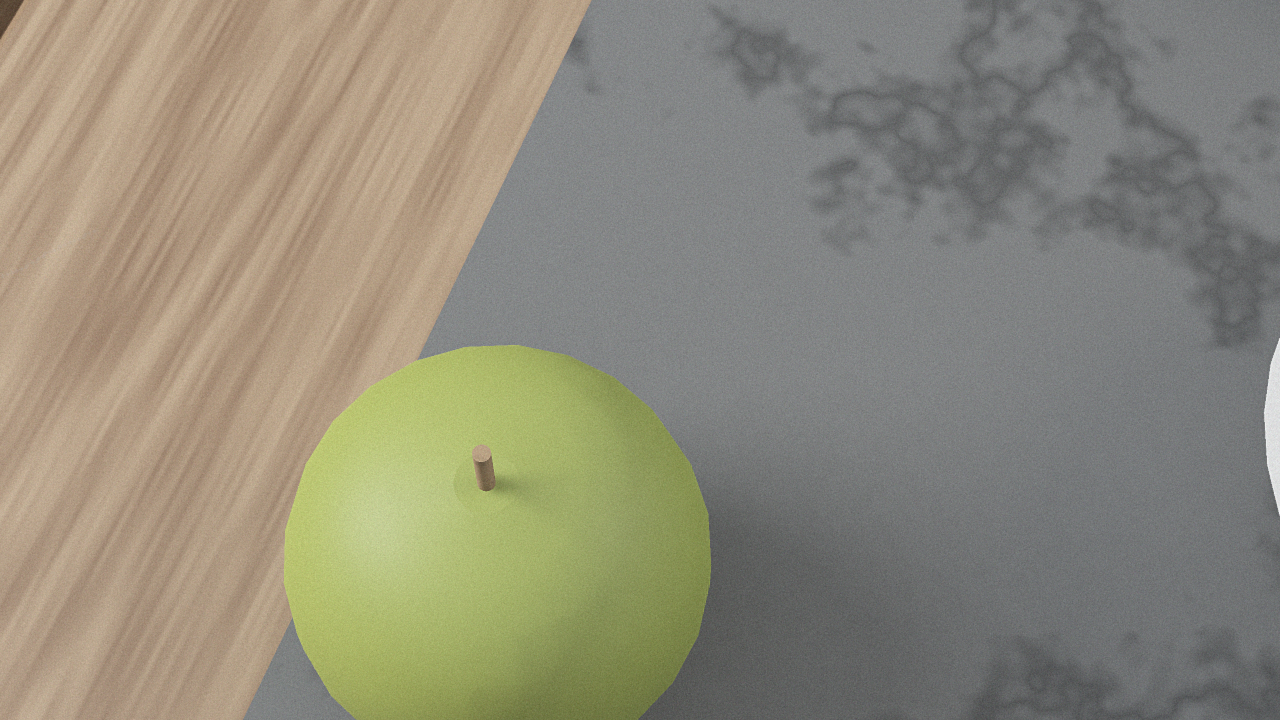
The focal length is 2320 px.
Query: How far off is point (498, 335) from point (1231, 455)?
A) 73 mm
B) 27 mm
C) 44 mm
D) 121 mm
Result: D
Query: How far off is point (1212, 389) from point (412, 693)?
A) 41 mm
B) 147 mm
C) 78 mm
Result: B
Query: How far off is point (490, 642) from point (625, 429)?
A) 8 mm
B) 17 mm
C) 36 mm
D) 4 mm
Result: C
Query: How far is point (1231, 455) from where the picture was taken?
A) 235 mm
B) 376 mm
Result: B
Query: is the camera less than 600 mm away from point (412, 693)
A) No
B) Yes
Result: B
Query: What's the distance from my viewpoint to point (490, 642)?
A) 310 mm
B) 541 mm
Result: A
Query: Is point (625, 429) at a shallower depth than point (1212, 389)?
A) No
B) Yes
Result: B
